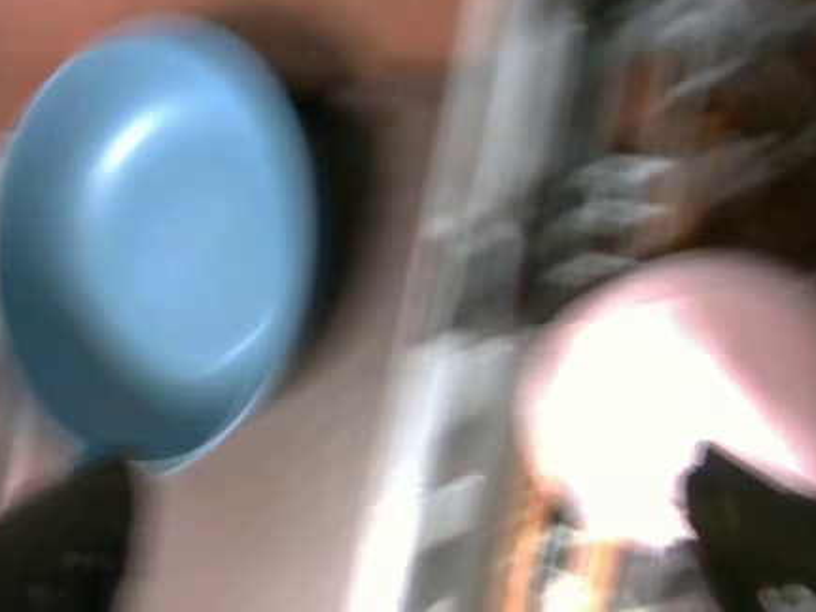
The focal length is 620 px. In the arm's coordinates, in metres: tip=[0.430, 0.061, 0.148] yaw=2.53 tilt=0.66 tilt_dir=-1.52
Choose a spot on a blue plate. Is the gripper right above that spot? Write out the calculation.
Blue plate: pixel (156, 234)
Where the gripper would land: (570, 391)
Error right in the image ~ -0.216 m
Error up in the image ~ 0.068 m
Image right, in the arm's axes = (cos(yaw), sin(yaw)) = (cos(2.53), sin(2.53)) = (-0.819, 0.574)
Image up, in the arm's axes = (-sin(yaw), cos(yaw)) = (-0.574, -0.819)
Move = error right * image right + error up * image up = -0.216 * (-0.819, 0.574) + 0.068 * (-0.574, -0.819) = (0.138, -0.180) m
Goal = tip + move = (0.430, 0.061) + (0.138, -0.180) = (0.568, -0.119) m
Length of the move = sqrt(0.138**2 + (-0.180)**2) = 0.227 m
Lined up (within 0.02 m)? 0.227 >= 0.02, so no
